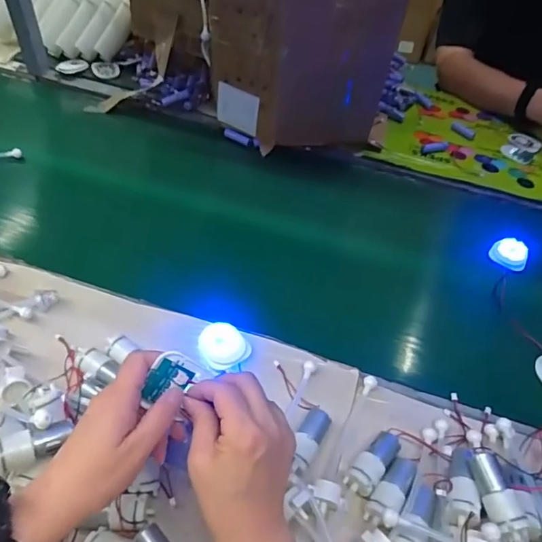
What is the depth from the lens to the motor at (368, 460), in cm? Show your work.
Opposite edges: (391, 433), (353, 491)
Real size parallel to the image plane ≈ 6.4 cm
Apparent size = sqrt((391 - 353)^2 + (491 - 433)^2) = 69 px
Focal length ≈ 470 px
Distance = focal length * real size / apparent size = 470 * 6.4 / 69 = 43.6 cm
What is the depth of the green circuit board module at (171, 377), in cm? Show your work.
Opposite edges: (183, 362), (145, 404)
Real size parallel to the image plane ≈ 4.3 cm
Apparent size = sqrt((183 - 145)^2 + (404 - 362)^2) = 57 px
Distance = focal length * real size / apparent size = 470 * 4.3 / 57 = 35.5 cm
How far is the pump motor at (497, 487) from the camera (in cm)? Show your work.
Opposite edges: (475, 451), (515, 530)
Real size parallel to the image plane ≈ 7.2 cm
Apparent size = sqrt((515 - 475)^2 + (530 - 451)^2) = 89 px
Distance = focal length * real size / apparent size = 470 * 7.2 / 89 = 38.0 cm
